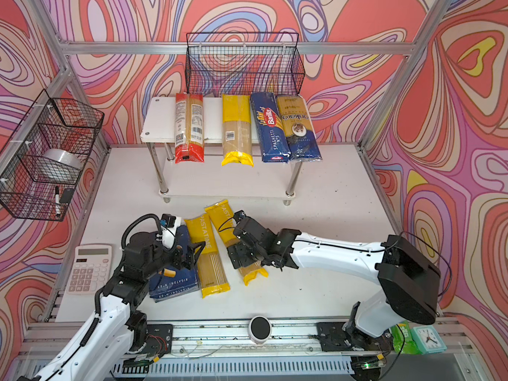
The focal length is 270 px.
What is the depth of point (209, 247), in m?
0.895
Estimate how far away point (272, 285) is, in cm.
84.6
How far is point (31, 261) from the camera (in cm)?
79.0
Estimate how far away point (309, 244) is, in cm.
57.2
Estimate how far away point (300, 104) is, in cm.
85.3
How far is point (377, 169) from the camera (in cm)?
121.0
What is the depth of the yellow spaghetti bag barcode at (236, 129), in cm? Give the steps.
Edges: (222, 129), (251, 129)
Physical size ≈ 8.2 cm
Size in the image = 251 − 222 = 29 px
Depth = focal length × physical size / size in the image = 270 × 8.2 / 29 = 76.3 cm
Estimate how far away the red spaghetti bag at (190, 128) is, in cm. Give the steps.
Edges: (174, 128), (205, 128)
Physical size ≈ 8.7 cm
Size in the image = 205 − 174 = 31 px
Depth = focal length × physical size / size in the image = 270 × 8.7 / 31 = 75.8 cm
